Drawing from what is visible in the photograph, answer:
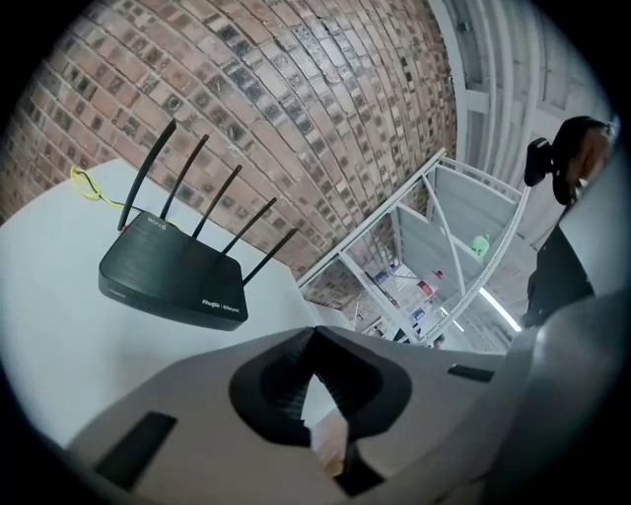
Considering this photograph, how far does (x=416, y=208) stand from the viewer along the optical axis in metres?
1.069

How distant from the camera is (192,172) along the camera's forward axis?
0.347 meters

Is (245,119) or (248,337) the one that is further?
(245,119)

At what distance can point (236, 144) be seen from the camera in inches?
14.31

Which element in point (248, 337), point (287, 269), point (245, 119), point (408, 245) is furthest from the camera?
point (408, 245)

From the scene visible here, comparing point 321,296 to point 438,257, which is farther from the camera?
point 321,296

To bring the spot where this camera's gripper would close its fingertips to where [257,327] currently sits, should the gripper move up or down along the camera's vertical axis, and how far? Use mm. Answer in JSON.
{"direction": "down", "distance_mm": 129}

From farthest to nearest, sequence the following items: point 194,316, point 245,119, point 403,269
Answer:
point 403,269 > point 245,119 > point 194,316

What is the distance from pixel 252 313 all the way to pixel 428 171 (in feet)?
3.834

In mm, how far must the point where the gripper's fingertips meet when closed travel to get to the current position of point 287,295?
475

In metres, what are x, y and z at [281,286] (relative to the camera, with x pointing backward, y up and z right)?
(-0.568, -0.140, -0.133)

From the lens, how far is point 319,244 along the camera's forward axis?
31.37 inches

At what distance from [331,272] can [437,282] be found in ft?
2.146

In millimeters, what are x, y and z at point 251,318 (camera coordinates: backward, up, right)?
(-326, -162, -153)

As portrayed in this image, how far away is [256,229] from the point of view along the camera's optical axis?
22.65 inches

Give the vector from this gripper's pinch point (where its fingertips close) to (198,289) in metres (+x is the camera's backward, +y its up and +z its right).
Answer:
(-0.099, -0.011, -0.204)

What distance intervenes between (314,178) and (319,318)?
2.881 feet

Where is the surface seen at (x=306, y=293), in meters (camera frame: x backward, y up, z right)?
(-1.031, -0.302, -0.066)

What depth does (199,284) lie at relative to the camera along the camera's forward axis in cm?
21.7

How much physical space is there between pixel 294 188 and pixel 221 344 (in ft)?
1.741

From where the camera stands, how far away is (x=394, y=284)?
198.9 centimetres

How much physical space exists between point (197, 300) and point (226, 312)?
5.4cm

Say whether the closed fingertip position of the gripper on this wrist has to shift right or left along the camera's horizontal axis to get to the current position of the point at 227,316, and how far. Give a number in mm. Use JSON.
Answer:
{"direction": "left", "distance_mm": 160}

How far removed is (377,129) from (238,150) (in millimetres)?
574

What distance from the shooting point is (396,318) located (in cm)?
54.9

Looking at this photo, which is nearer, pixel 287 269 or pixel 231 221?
pixel 231 221

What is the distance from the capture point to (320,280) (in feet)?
3.345
